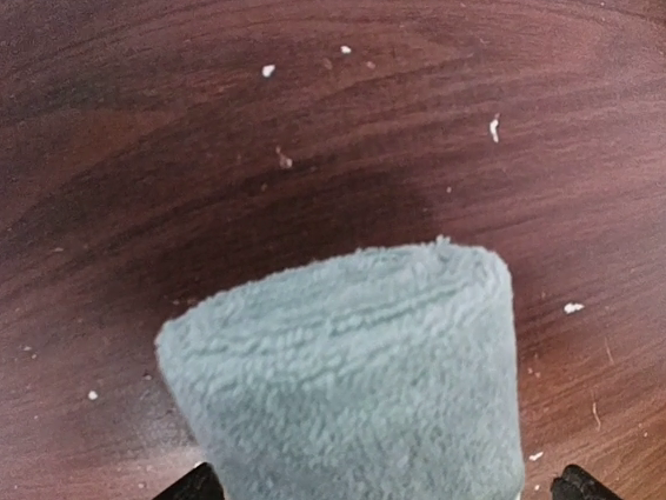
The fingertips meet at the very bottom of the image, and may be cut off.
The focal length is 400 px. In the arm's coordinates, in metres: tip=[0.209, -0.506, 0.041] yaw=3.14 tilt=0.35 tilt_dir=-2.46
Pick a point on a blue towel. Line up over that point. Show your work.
Blue towel: at (344, 385)
Spot straight below the gripper: (388, 493)
Gap right in the picture ≈ -0.014 m
Gap up in the picture ≈ 0.044 m
Picture right, in the arm's axes = (cos(yaw), sin(yaw)) = (cos(3.14), sin(3.14)) = (-1.000, 0.002)
Picture up, in the arm's axes = (-sin(yaw), cos(yaw)) = (-0.002, -1.000)
Move = gap right × picture right + gap up × picture up = -0.014 × (-1.000, 0.002) + 0.044 × (-0.002, -1.000) = (0.014, -0.044) m
Target = tip + move = (0.209, -0.506) + (0.014, -0.044) = (0.223, -0.550) m
Length of the move = √(0.014² + (-0.044)²) = 0.046 m
Lined up before the move (within 0.02 m)? 0.046 ≥ 0.02, so no
